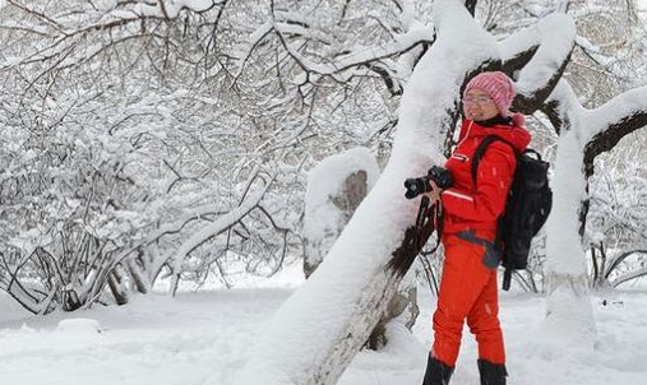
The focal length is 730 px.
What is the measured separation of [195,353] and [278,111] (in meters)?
3.56

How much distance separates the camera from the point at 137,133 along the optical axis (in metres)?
9.32

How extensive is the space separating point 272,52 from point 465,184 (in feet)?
16.1

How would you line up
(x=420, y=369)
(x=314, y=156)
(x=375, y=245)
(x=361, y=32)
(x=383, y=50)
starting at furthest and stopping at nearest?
(x=314, y=156) > (x=361, y=32) > (x=383, y=50) > (x=420, y=369) > (x=375, y=245)

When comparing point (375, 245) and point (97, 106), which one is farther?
point (97, 106)

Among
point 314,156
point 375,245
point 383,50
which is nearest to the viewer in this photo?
point 375,245

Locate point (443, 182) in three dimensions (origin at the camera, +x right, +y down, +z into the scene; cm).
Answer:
(60, -5, 362)

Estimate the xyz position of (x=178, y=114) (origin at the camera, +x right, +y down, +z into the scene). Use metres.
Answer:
(-2.09, -1.13, 10.45)

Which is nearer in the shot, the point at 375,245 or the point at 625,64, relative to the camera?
the point at 375,245

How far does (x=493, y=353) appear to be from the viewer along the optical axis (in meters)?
3.83

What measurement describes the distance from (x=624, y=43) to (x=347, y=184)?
19.7ft

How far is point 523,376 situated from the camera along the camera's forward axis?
15.0 ft

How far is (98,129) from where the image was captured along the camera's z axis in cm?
913

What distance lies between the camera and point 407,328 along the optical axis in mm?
5490

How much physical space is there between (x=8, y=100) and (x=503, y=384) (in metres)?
6.88

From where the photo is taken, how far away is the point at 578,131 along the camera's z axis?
21.7ft

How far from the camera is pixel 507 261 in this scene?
376cm

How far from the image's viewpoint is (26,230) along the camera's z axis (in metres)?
8.72

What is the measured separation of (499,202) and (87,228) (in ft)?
20.4

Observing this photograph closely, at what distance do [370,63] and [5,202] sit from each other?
500 cm

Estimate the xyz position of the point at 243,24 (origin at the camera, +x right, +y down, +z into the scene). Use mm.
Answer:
(-866, -1808, 7835)

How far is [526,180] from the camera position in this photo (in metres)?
3.71

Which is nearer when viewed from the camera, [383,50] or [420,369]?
[420,369]
